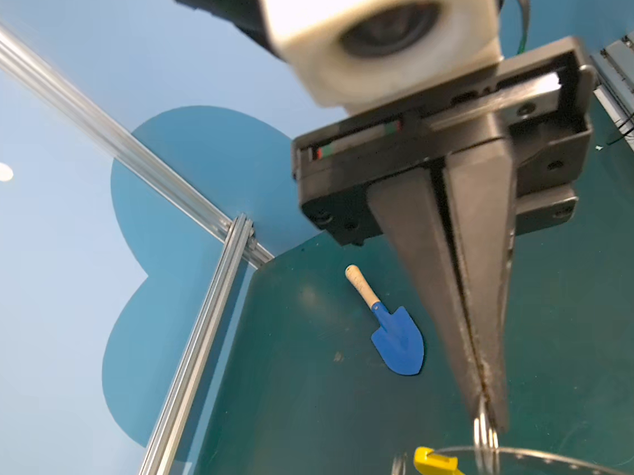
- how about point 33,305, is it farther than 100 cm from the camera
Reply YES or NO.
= NO
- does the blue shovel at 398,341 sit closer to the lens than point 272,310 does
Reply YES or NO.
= YES
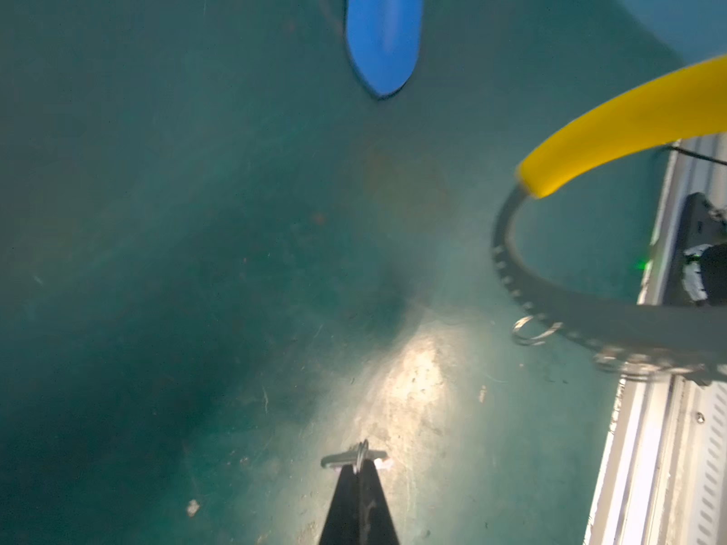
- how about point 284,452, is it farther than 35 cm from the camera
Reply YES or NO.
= NO
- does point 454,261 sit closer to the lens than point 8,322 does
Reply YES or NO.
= NO
